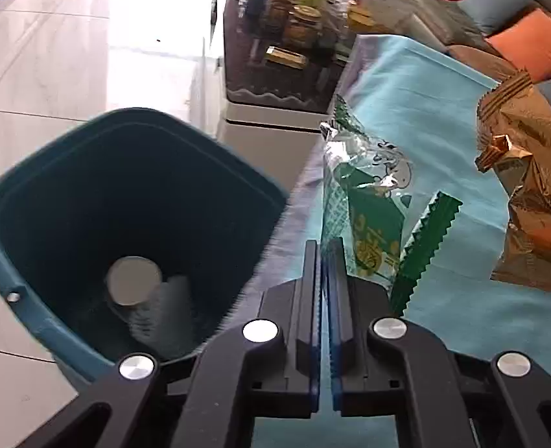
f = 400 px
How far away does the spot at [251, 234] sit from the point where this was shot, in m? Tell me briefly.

The range from the camera to the spot at [251, 234] is 0.343 meters.

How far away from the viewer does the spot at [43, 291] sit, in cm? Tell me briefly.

The spot at [43, 291] appears at a camera distance of 29.5 centimeters.

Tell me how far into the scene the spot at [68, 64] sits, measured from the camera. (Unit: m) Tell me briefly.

Relative to the camera, the spot at [68, 64] sits at a depth of 1.328 meters.

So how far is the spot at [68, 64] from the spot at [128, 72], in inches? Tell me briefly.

Measured in 3D, the distance from the spot at [68, 64] to the spot at [128, 72] is 10.3 inches.

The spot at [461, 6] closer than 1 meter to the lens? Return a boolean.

false

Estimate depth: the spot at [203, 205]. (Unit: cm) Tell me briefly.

Relative to the camera, the spot at [203, 205] sits at a depth of 35.2 centimeters.

